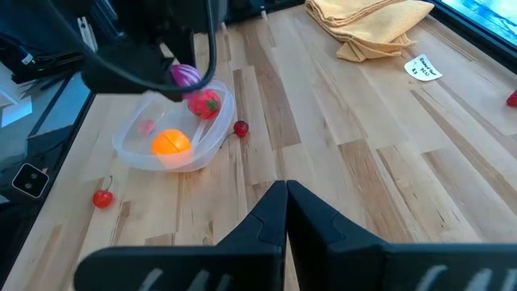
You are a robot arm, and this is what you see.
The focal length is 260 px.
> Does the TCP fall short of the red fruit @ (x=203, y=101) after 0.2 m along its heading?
Yes.
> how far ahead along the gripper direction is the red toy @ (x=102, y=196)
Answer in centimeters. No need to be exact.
Approx. 22 cm.
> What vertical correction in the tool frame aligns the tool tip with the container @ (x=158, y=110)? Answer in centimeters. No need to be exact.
Down: 5 cm.
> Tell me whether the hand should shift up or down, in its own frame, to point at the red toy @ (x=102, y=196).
Down.
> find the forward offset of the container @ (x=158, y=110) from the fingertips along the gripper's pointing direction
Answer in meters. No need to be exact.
Approx. 0.37 m.
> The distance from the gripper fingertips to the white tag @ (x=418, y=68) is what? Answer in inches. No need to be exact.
Approx. 17 in.
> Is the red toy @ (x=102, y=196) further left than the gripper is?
Yes.
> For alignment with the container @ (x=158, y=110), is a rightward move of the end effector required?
No.
